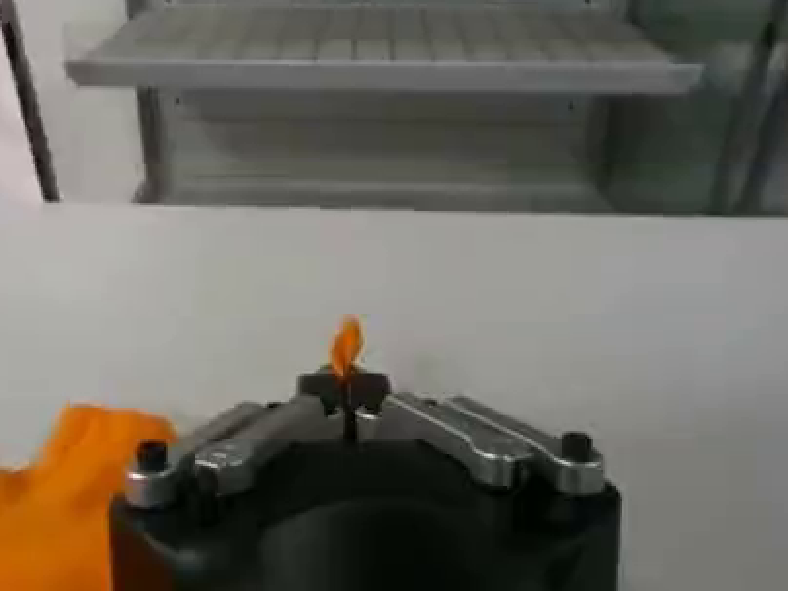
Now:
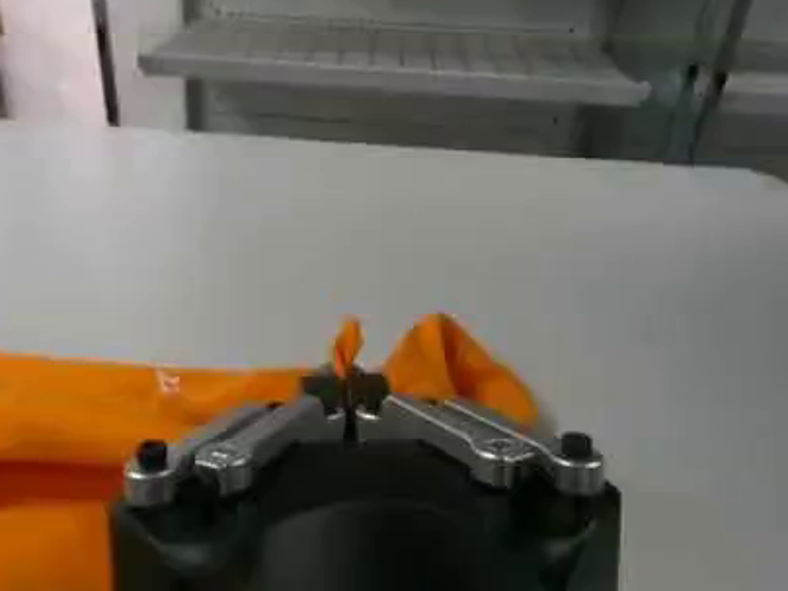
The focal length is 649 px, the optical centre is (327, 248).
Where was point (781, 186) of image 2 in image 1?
out of view
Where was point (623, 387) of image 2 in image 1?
out of view
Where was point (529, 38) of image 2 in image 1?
[540, 11]
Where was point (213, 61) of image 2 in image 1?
[163, 65]
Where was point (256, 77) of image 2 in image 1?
[215, 81]
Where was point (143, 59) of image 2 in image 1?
[74, 67]
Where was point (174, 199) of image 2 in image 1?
[44, 372]
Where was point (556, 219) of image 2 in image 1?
[719, 371]
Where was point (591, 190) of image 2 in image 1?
[746, 290]
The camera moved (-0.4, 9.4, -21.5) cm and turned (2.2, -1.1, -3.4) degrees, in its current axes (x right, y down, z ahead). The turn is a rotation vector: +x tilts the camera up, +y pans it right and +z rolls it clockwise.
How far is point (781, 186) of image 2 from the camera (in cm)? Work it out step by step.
Same point in image 1: out of view, so can't triangulate
Estimated depth ≈ 55.6 cm
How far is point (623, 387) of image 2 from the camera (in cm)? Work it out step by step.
Same point in image 1: out of view, so can't triangulate
Estimated depth ≈ 31.9 cm
